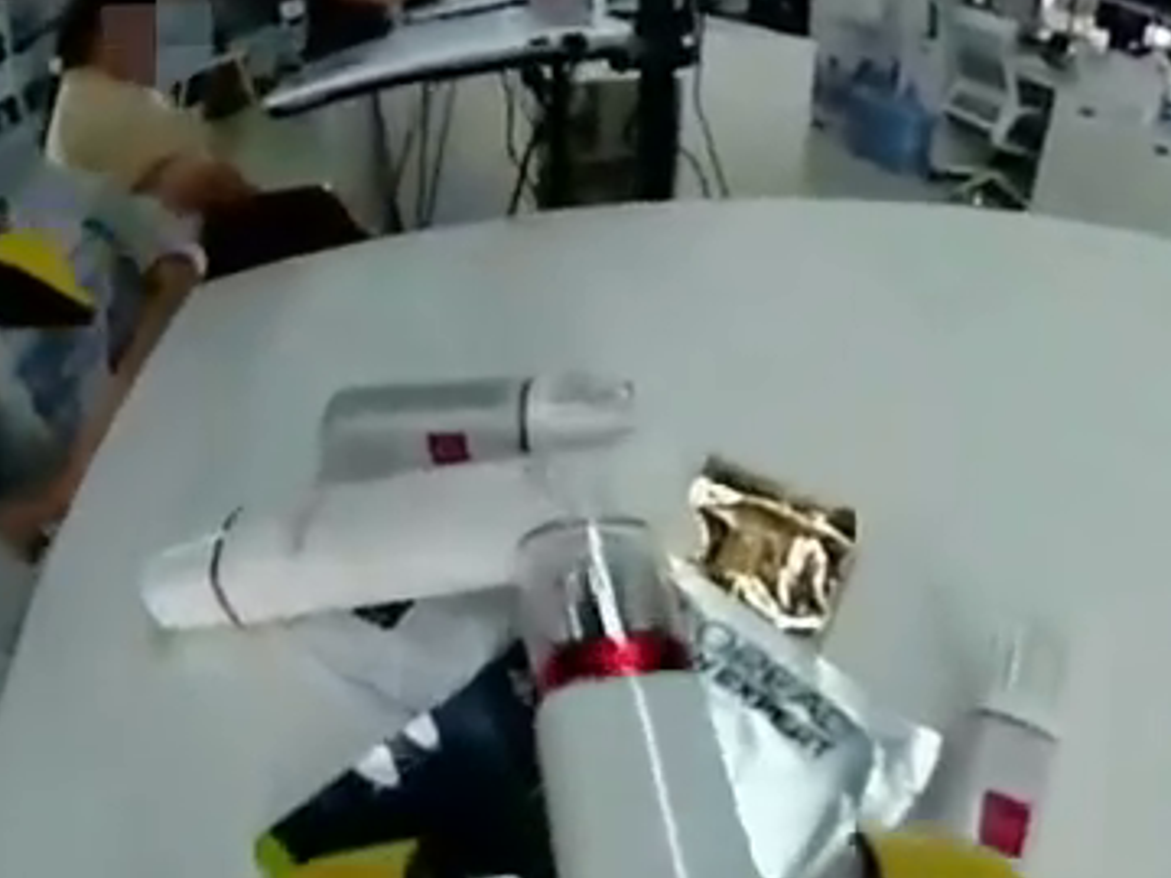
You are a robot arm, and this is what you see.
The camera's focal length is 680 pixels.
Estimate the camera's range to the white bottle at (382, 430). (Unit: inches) 9.4 inches
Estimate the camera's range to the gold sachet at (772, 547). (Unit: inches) 9.0 inches
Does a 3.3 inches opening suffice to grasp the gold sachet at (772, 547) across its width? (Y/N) Y
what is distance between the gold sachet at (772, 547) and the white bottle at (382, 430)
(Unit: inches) 5.8 inches
